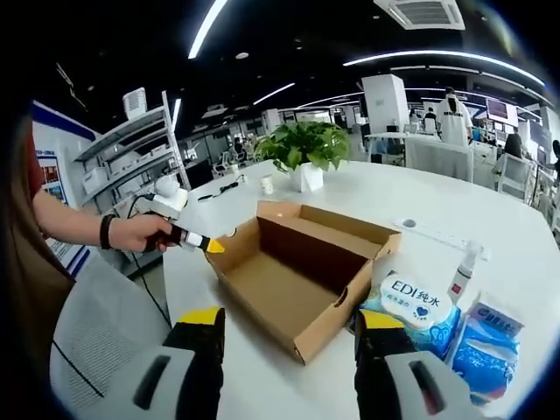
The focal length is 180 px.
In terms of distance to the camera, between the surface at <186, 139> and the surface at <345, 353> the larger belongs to the surface at <186, 139>.
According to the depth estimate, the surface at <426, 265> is 0.3 meters from the camera.
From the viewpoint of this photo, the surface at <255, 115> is 5.7 meters away.
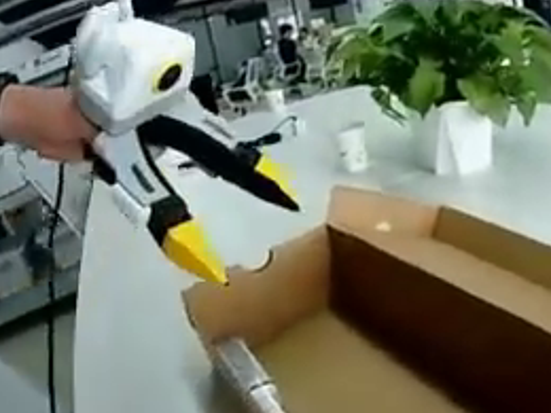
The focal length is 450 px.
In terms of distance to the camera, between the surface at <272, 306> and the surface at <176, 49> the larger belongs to the surface at <272, 306>.
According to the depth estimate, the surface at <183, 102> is 0.3 meters from the camera.
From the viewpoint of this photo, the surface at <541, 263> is 0.4 meters away.
